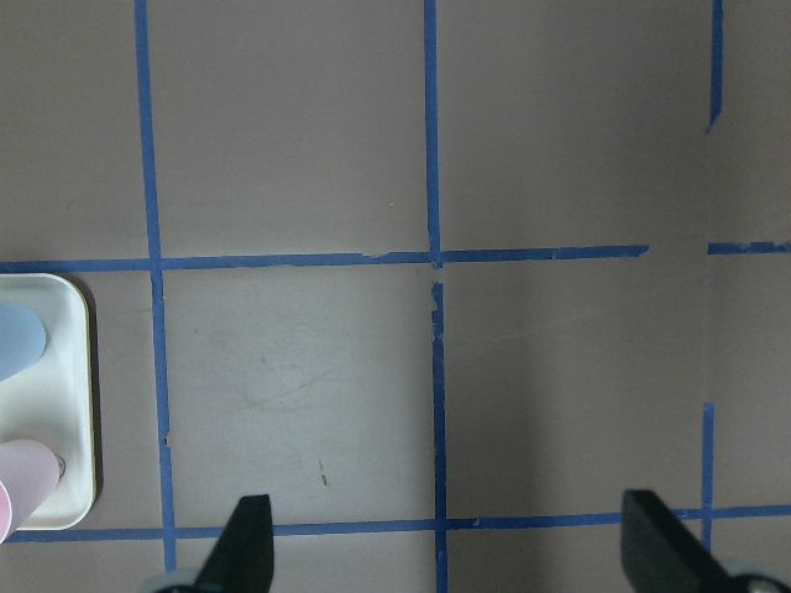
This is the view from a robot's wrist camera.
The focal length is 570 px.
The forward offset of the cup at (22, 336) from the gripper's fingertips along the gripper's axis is 0.290 m.
